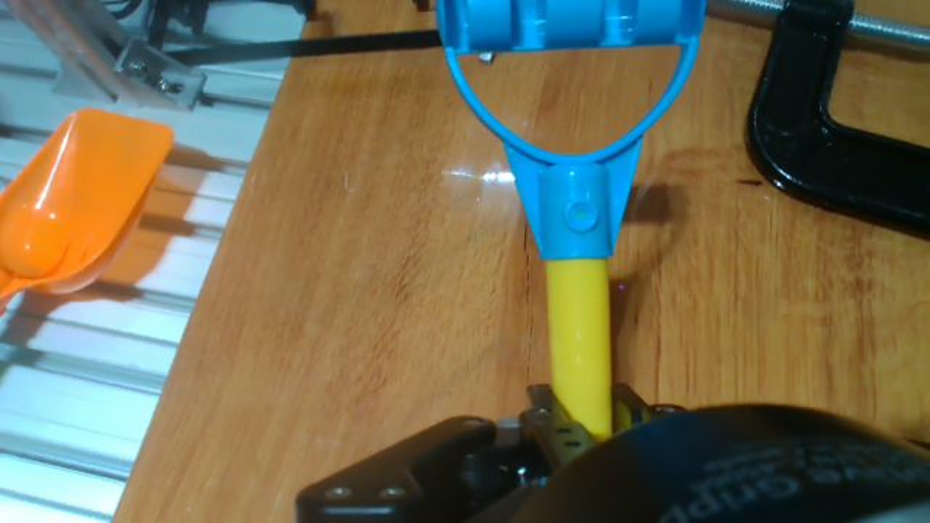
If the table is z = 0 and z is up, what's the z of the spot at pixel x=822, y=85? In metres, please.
approximately 0.019 meters
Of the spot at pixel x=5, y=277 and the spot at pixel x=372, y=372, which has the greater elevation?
the spot at pixel x=5, y=277
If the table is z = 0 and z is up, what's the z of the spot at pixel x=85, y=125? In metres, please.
approximately 0.022 meters
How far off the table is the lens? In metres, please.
approximately 0.332 meters
